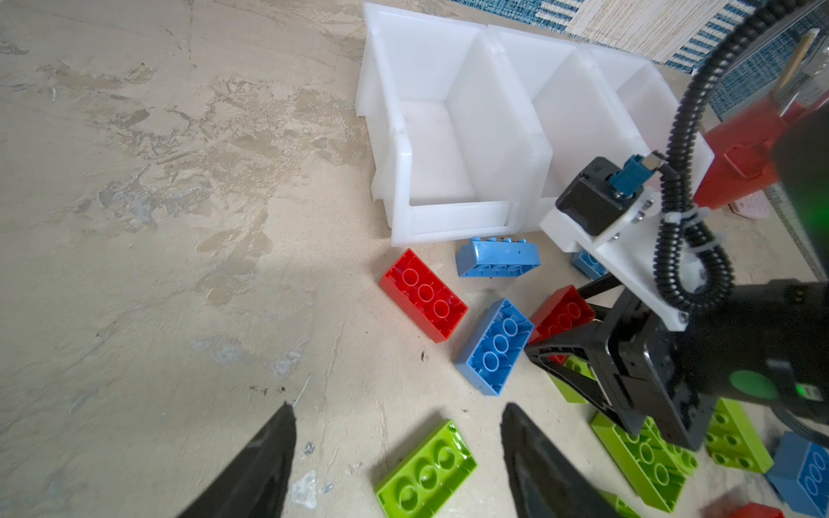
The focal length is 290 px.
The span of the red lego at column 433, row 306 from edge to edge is 4 cm.
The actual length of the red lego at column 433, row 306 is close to 6 cm.
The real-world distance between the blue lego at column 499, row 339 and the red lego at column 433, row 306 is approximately 6 cm.
